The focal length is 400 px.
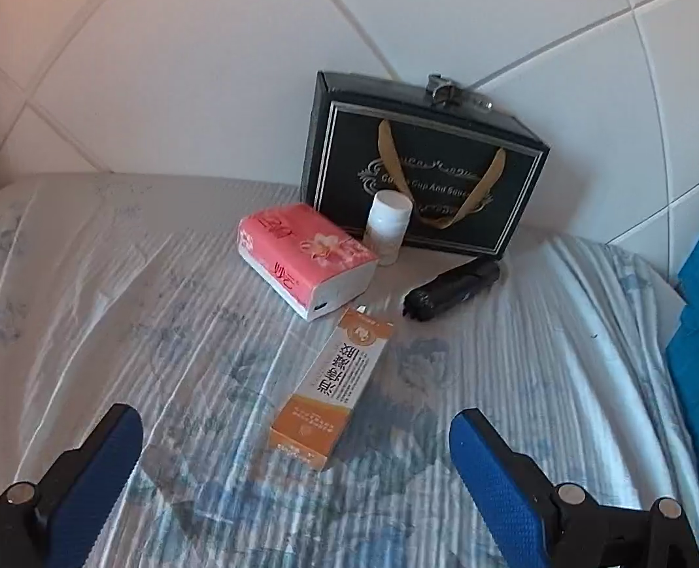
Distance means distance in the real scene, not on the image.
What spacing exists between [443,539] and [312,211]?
33.8 centimetres

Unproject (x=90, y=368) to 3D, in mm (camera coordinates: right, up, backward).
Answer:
(-213, -70, -279)

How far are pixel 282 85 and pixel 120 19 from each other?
239mm

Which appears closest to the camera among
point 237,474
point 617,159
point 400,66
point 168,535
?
point 168,535

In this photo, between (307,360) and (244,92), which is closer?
(307,360)

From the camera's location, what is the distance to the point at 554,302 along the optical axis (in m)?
0.494

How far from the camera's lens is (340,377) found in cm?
30.3

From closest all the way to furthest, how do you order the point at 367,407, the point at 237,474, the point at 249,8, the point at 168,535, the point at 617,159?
1. the point at 168,535
2. the point at 237,474
3. the point at 367,407
4. the point at 249,8
5. the point at 617,159

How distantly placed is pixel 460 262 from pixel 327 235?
0.203 metres

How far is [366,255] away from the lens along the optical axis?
1.274 ft

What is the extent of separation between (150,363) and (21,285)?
18.5 cm

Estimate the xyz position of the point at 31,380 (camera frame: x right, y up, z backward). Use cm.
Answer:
(-26.1, -8.0, -25.0)

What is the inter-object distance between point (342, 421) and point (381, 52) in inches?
17.09

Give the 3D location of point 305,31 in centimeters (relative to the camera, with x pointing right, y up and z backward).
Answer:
(-4.3, 31.4, -42.7)

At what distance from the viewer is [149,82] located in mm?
438

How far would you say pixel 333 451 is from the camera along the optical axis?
27.9cm

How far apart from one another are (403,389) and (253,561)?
0.191 meters

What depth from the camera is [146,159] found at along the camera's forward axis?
51.1 centimetres

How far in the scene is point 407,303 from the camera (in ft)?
1.344

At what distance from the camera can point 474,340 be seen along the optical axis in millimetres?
406

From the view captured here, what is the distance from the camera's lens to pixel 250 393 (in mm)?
305

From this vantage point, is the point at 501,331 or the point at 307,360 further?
the point at 501,331

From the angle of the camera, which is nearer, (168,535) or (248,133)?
(168,535)
